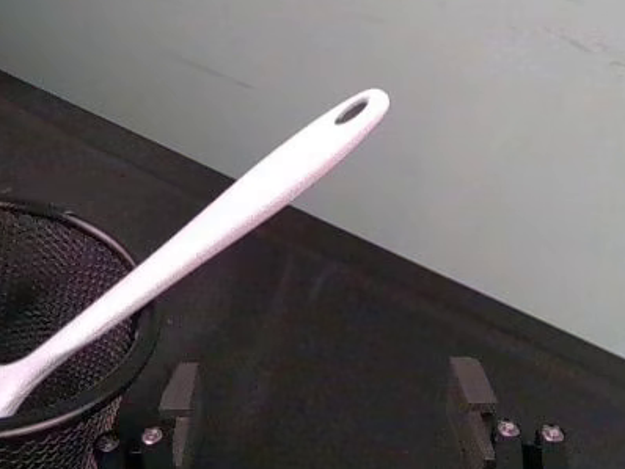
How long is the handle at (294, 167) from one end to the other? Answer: Somewhere around 133 mm.
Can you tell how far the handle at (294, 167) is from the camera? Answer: Its depth is about 168 mm.
